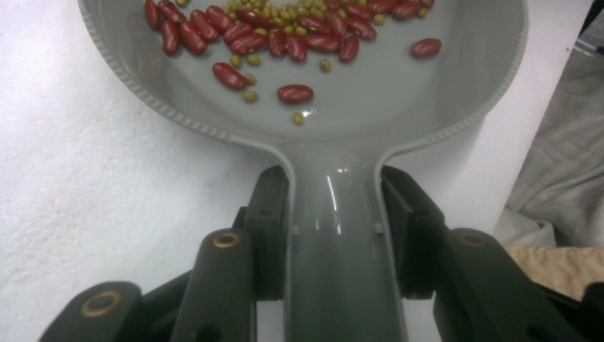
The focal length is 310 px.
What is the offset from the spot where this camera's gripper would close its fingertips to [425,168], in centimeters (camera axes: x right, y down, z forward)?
(4.3, -0.9, 1.8)

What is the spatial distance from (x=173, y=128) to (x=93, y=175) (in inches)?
1.34

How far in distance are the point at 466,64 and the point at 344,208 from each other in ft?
0.306

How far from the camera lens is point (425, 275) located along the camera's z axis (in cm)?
7.5

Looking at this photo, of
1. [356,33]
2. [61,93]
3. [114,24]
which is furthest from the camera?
[356,33]

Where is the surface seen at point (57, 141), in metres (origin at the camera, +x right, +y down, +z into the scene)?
(-0.095, -0.011, 0.119)

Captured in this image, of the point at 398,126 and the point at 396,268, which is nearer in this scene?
the point at 396,268

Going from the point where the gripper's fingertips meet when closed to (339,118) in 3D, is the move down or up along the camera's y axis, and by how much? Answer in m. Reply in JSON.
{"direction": "up", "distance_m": 0.029}

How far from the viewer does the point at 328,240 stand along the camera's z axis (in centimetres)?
8.3

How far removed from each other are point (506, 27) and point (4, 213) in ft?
0.657

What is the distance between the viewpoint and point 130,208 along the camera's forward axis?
11.4 centimetres

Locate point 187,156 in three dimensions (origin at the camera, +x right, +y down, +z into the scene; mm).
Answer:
(-46, -6, 123)

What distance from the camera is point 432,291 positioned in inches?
2.98

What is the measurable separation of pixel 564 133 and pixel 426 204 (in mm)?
318

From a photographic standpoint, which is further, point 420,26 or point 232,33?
point 420,26

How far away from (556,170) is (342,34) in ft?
0.938

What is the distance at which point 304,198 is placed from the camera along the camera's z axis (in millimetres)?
90

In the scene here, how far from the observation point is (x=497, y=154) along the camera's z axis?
0.138 m

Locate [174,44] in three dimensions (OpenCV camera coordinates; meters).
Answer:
(-0.053, -0.052, 0.128)

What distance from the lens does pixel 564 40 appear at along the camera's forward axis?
0.166 m

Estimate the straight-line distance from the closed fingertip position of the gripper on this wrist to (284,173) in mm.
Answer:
25

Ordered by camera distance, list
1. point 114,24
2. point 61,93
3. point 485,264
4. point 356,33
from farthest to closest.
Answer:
point 356,33 → point 61,93 → point 114,24 → point 485,264

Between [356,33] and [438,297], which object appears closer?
[438,297]

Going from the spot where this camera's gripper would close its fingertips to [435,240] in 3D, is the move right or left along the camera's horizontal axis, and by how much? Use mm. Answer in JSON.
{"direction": "right", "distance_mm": 21}

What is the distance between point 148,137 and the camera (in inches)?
4.87

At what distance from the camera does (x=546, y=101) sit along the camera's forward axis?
0.151 meters
